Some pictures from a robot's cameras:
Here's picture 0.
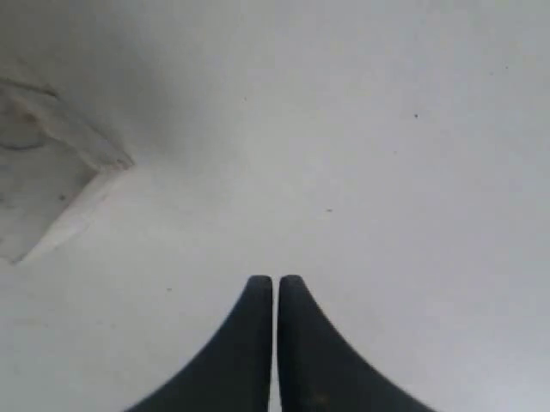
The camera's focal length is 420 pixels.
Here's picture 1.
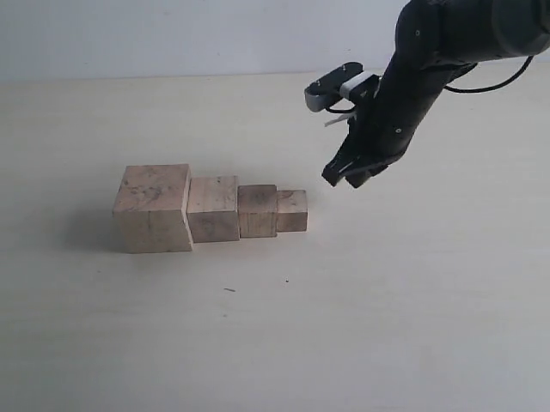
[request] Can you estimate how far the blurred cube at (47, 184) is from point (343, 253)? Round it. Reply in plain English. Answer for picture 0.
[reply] Somewhere around 11 cm.
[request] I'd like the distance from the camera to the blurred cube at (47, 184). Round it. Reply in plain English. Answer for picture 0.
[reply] Looks like 12 cm.
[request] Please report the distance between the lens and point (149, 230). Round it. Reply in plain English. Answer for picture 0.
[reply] Point (149, 230) sits about 17 cm away.
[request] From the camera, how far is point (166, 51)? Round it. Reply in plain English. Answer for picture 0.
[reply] Its depth is about 16 cm.
